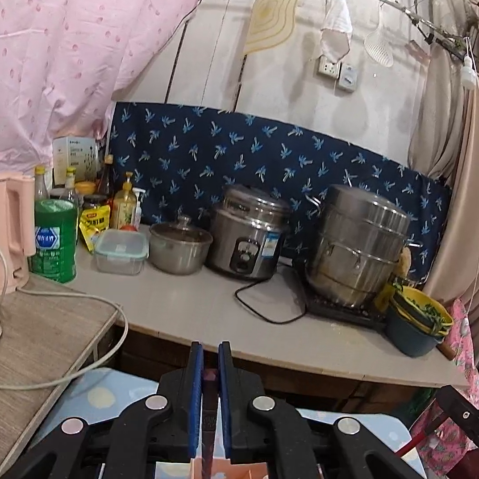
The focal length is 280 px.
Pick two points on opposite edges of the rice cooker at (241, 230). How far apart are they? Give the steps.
Physical span ≈ 22.4 cm
Opposite edges: (211, 220), (282, 244)
Apparent span = √((282 − 211)² + (244 − 220)²) = 75 px
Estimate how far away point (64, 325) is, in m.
0.443
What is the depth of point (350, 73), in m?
0.785
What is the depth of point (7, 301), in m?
0.445
